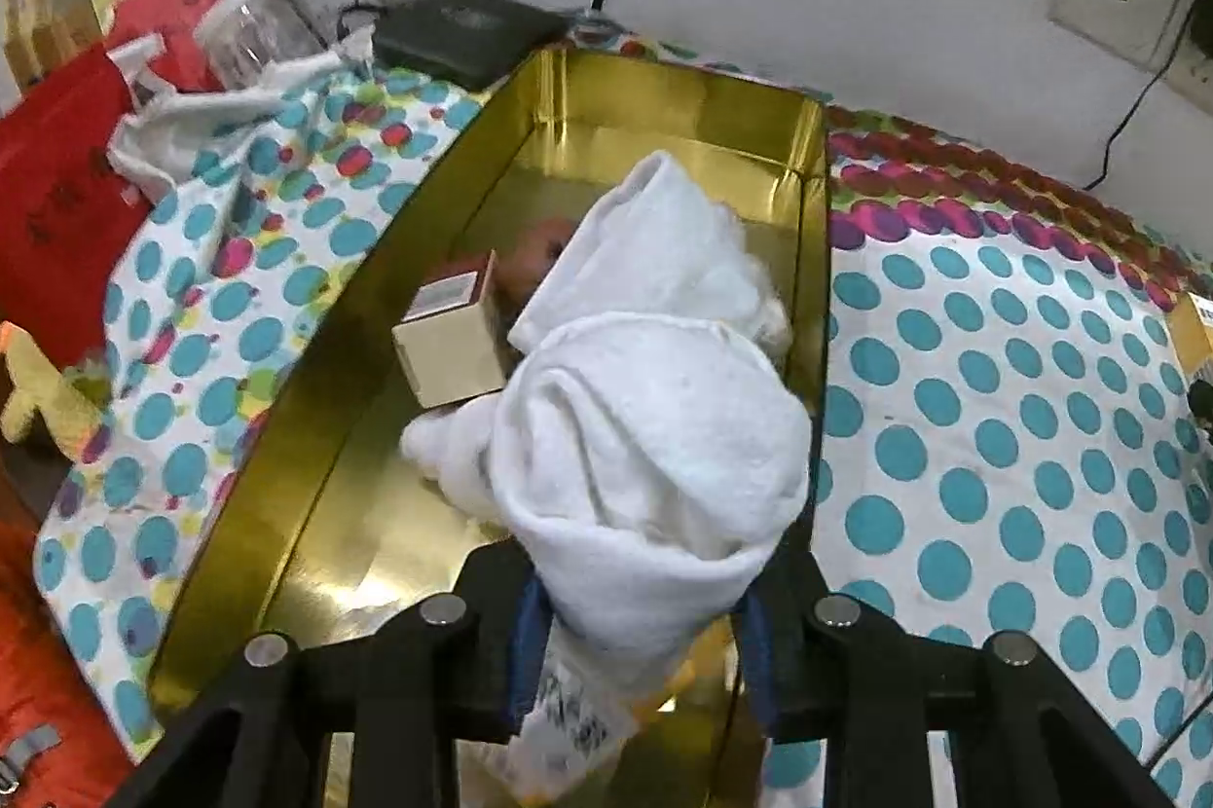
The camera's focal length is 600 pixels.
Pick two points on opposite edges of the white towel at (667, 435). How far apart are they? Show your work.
Actual span ≈ 4.8 cm
Edge pixels: (531, 557), (761, 352)
Apparent span = sqrt((761 - 531)^2 + (557 - 352)^2) = 308 px
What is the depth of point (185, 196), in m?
0.266
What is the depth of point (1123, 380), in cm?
25.2
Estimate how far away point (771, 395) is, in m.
0.087
